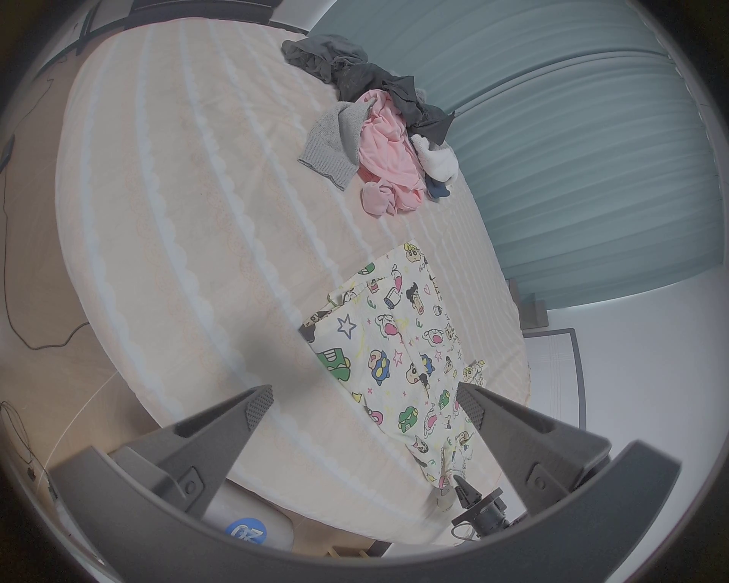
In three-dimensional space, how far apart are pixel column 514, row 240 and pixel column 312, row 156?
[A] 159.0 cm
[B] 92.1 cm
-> [A] 159.0 cm
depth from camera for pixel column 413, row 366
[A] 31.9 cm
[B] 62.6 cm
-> [A] 31.9 cm
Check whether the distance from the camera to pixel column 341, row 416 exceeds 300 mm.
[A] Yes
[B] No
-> [B] No
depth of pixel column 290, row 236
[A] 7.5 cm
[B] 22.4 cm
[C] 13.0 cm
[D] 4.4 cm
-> [B] 22.4 cm
